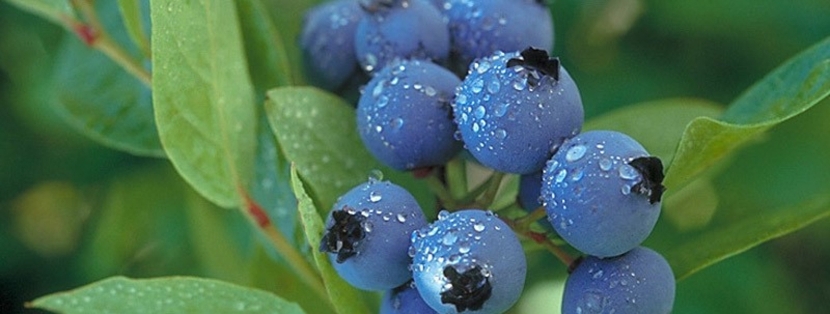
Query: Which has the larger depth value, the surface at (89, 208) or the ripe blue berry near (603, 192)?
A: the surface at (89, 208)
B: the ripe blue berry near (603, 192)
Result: A
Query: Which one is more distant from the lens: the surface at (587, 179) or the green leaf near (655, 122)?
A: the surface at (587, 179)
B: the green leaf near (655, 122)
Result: B
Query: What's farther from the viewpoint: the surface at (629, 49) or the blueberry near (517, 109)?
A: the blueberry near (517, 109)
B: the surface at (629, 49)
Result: B
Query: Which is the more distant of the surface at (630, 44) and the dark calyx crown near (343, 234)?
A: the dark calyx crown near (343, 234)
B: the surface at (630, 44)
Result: B
